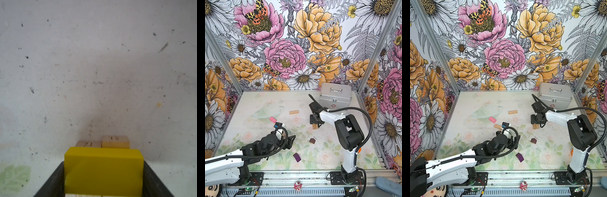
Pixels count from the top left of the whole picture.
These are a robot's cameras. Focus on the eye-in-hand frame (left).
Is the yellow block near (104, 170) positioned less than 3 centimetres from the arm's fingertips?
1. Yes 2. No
1
